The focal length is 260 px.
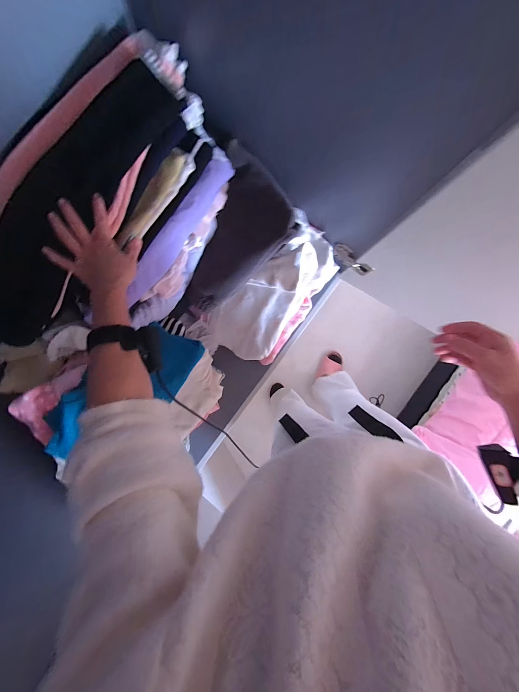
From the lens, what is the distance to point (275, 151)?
0.57 m

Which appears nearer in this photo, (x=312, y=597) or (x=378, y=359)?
(x=312, y=597)

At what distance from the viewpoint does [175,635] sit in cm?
14.5

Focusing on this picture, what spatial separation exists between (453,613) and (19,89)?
34.18 inches

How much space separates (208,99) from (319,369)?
1.07 metres

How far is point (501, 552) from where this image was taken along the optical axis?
178 millimetres

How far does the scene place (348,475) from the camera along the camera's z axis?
0.831 feet

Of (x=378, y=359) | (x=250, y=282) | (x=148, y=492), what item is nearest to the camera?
(x=148, y=492)

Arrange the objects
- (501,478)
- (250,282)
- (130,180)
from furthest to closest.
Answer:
(250,282) > (130,180) > (501,478)

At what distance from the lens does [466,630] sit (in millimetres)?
146

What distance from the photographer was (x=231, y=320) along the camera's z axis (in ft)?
2.08

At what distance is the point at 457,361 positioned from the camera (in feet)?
1.39

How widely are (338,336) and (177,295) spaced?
41.50 inches

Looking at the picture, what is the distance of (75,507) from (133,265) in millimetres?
337

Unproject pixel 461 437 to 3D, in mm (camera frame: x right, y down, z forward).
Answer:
(633, 285, 822)

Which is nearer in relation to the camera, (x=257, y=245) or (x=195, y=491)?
(x=195, y=491)

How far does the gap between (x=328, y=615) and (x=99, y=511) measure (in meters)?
0.18

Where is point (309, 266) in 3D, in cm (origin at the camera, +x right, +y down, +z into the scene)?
(10.9, -17.3, 57.1)

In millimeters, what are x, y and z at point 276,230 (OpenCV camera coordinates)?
(42, -280, 636)

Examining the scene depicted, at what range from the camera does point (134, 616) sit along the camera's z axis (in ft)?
0.54

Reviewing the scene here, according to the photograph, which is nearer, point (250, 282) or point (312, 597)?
point (312, 597)

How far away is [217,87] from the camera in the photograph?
19.41 inches

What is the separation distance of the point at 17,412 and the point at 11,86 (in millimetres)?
566
